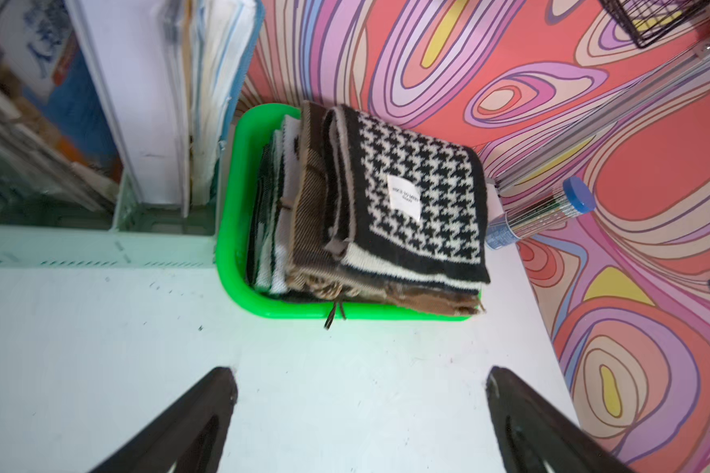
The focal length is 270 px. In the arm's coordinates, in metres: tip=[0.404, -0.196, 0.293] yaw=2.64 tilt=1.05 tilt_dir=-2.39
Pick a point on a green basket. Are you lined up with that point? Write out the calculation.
Green basket: at (259, 121)
Where the gripper would land if it went straight down: (243, 388)
Gap right in the image ≈ -0.047 m (measured in the arm's xy plane; from this camera angle, the point appears right of the landing spot)
Gap up in the image ≈ 0.289 m
Image right, in the arm's axes = (cos(yaw), sin(yaw)) = (cos(2.64), sin(2.64)) = (-0.877, 0.481)
Image up, in the arm's axes = (-sin(yaw), cos(yaw)) = (-0.481, -0.877)
Move = gap right × image right + gap up × image up = -0.047 × (-0.877, 0.481) + 0.289 × (-0.481, -0.877) = (-0.098, -0.276) m
Target = tip + move = (0.404, -0.196) + (-0.098, -0.276) = (0.306, -0.472) m
Length of the move = √((-0.098)² + (-0.276)²) = 0.293 m
Lined up (within 0.02 m)? 0.293 ≥ 0.02, so no
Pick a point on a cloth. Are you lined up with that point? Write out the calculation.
Cloth: at (426, 252)
Where the gripper would land if it went straight down: (243, 388)
Gap right in the image ≈ 0.140 m
Gap up in the image ≈ 0.119 m
Image right, in the arm's axes = (cos(yaw), sin(yaw)) = (cos(2.64), sin(2.64)) = (-0.877, 0.481)
Image up, in the arm's axes = (-sin(yaw), cos(yaw)) = (-0.481, -0.877)
Move = gap right × image right + gap up × image up = 0.140 × (-0.877, 0.481) + 0.119 × (-0.481, -0.877) = (-0.180, -0.037) m
Target = tip + move = (0.404, -0.196) + (-0.180, -0.037) = (0.224, -0.233) m
Length of the move = √((-0.180)² + (-0.037)²) = 0.184 m
Lined up (within 0.02 m)? 0.184 ≥ 0.02, so no
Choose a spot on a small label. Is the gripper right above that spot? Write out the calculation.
Small label: at (404, 193)
Where the gripper would land if it went straight down: (243, 388)
Gap right in the image ≈ 0.109 m
Gap up in the image ≈ 0.175 m
Image right, in the arm's axes = (cos(yaw), sin(yaw)) = (cos(2.64), sin(2.64)) = (-0.877, 0.481)
Image up, in the arm's axes = (-sin(yaw), cos(yaw)) = (-0.481, -0.877)
Move = gap right × image right + gap up × image up = 0.109 × (-0.877, 0.481) + 0.175 × (-0.481, -0.877) = (-0.180, -0.101) m
Target = tip + move = (0.404, -0.196) + (-0.180, -0.101) = (0.224, -0.297) m
Length of the move = √((-0.180)² + (-0.101)²) = 0.206 m
Lined up (within 0.02 m)? 0.206 ≥ 0.02, so no
